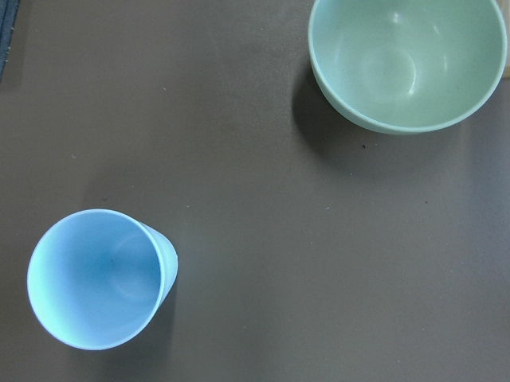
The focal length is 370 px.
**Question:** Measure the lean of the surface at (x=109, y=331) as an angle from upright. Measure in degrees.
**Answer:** 5

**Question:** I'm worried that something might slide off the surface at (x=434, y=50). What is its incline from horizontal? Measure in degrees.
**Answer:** 45

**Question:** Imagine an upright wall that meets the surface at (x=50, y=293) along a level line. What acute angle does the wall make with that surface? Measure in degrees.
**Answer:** 6

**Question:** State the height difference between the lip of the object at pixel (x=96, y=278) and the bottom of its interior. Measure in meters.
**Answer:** 0.082

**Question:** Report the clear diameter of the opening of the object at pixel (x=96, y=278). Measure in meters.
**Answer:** 0.072

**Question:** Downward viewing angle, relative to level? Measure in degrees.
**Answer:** 83

